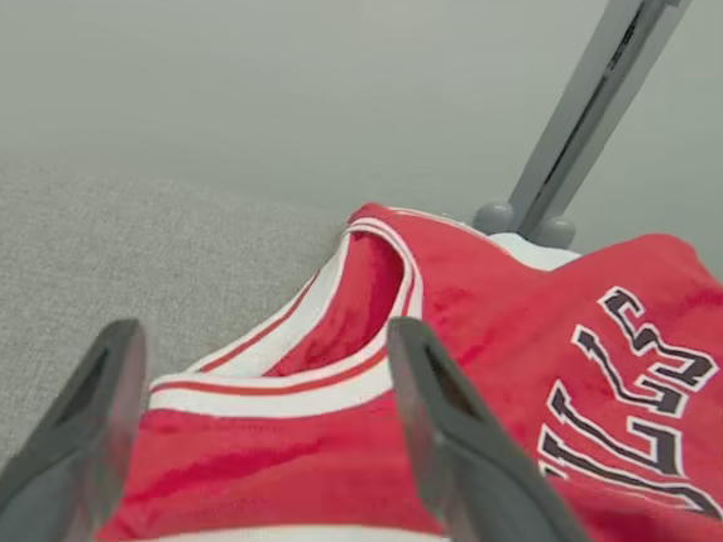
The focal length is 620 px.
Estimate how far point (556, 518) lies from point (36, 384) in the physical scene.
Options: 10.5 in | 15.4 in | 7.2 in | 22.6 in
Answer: 7.2 in
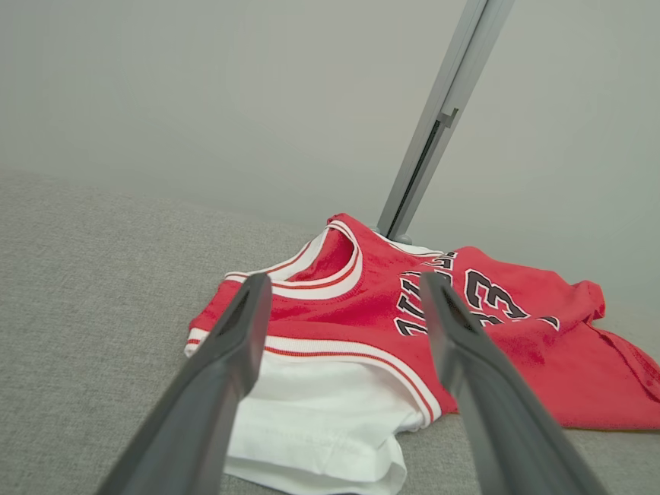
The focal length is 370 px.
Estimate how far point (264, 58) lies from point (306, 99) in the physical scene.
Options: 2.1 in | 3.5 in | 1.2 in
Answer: 3.5 in
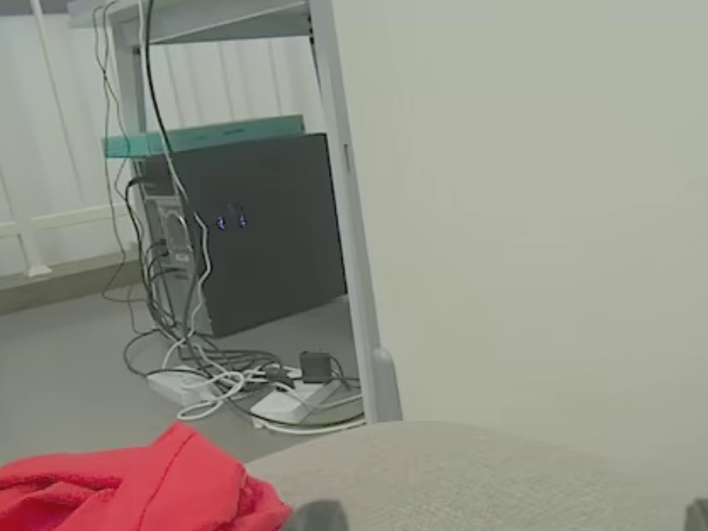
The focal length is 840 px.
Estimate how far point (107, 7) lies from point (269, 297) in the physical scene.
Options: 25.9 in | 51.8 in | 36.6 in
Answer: 25.9 in
